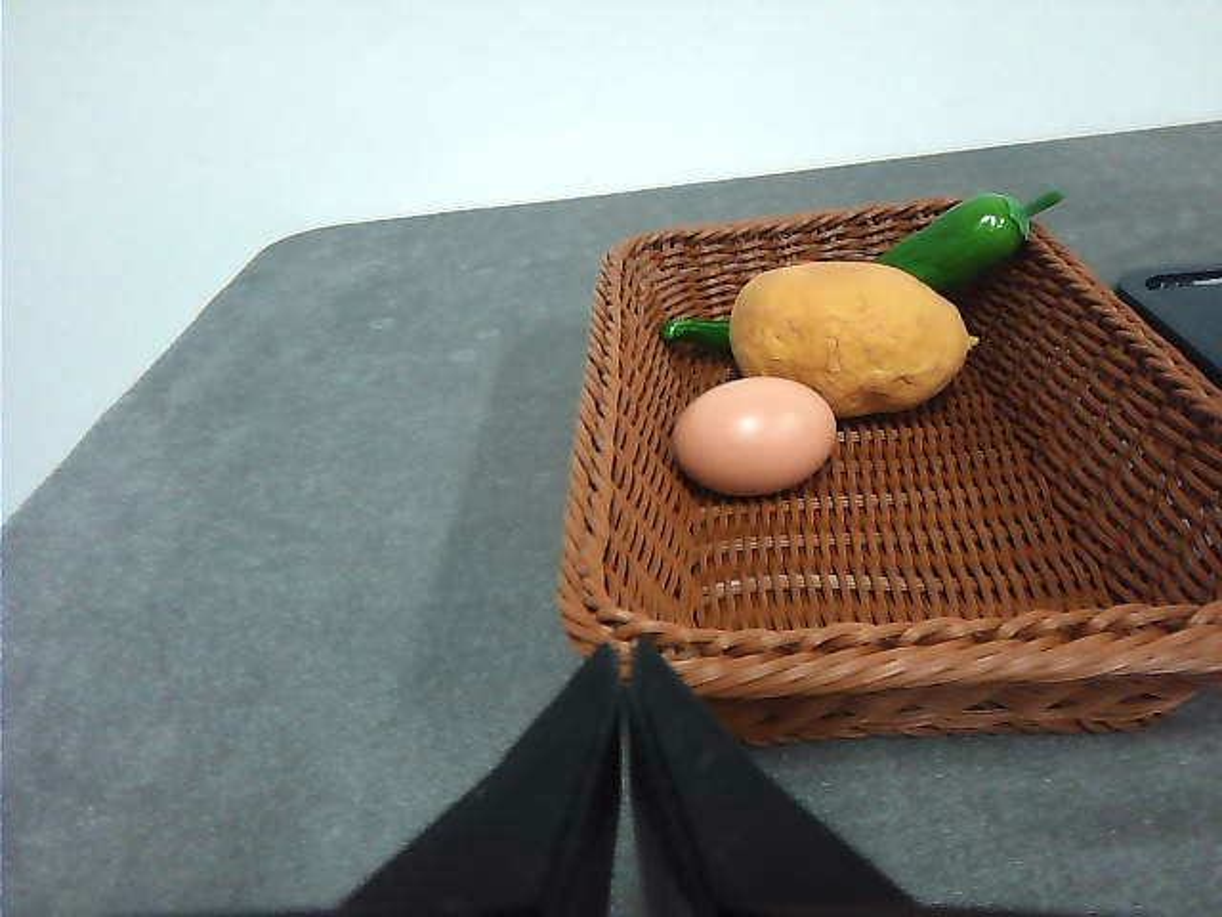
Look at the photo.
Q: If we want the green pepper near <963, 237> and the pale egg near <755, 434> less likely to touch, which way should the pale egg near <755, 434> be nudged sideways in the picture, right or left?
A: left
Q: In the camera image, which one lacks the other on its left side: the green pepper near <963, 237> or the pale egg near <755, 434>?
A: the pale egg
Q: To shove the orange lumpy fruit near <850, 337> toward the middle of the image, which side of it do you press on, left or right?
A: right
Q: In a left-to-right mirrored copy of this picture, which half holds the orange lumpy fruit near <850, 337>: right or left?
A: left
